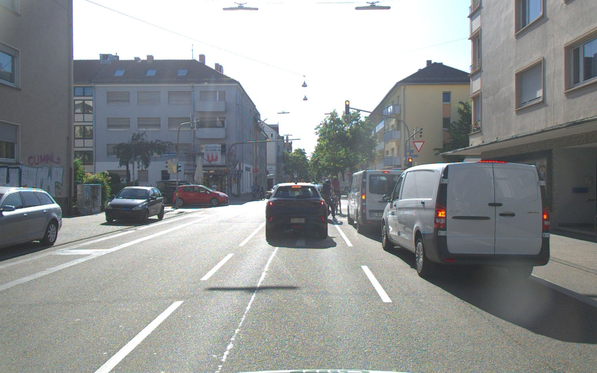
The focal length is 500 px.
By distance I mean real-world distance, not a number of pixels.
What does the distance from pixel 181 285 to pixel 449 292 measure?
13.1 feet

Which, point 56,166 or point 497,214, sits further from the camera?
point 56,166

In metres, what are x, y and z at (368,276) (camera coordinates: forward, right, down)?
(8.33, 1.09, 1.47)

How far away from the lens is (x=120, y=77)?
57287mm

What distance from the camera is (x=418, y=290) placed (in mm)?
7346

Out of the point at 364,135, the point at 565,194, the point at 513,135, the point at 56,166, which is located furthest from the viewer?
the point at 364,135

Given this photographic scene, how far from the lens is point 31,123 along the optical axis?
66.3 ft

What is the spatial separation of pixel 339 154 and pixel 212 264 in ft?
199

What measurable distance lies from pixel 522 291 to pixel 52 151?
66.9 feet

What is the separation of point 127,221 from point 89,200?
17.0 feet

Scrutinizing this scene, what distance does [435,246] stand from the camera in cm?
792

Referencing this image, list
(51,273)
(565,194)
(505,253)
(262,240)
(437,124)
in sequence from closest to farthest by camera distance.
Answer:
(505,253) < (51,273) < (262,240) < (565,194) < (437,124)

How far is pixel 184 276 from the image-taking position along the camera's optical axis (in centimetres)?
851

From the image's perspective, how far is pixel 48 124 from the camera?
21.5 m

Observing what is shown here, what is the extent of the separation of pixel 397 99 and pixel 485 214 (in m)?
53.3

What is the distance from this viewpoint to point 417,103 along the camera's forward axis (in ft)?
184

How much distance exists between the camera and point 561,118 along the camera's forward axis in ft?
52.2

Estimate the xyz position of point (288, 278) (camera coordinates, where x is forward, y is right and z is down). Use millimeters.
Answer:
(8101, -243, 1470)

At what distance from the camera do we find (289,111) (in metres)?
56.3

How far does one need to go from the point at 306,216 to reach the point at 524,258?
271 inches

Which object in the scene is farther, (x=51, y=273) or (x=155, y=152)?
(x=155, y=152)

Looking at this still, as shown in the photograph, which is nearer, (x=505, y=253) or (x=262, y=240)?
(x=505, y=253)

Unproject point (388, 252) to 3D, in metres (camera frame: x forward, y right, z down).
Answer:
(11.40, 1.93, 1.50)
